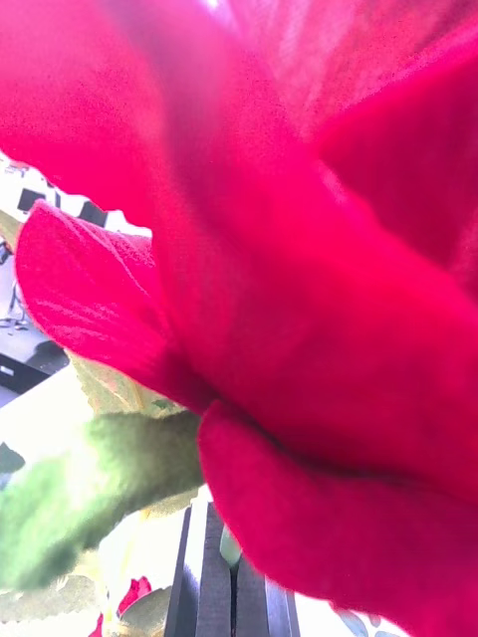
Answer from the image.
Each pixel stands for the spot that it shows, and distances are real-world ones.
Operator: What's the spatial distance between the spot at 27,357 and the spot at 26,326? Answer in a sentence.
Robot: The actual distance between the spot at 27,357 and the spot at 26,326 is close to 18.2 in.
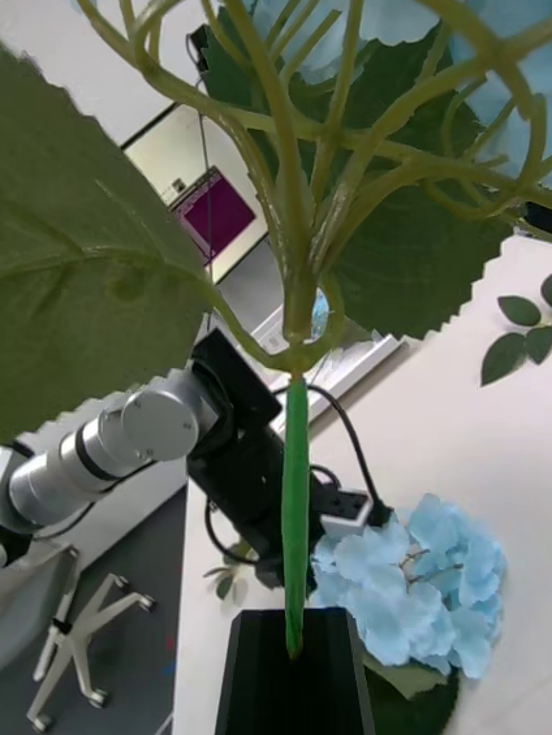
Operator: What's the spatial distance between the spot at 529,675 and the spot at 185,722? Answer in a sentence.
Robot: The actual distance between the spot at 529,675 and the spot at 185,722 is close to 15.0 in.
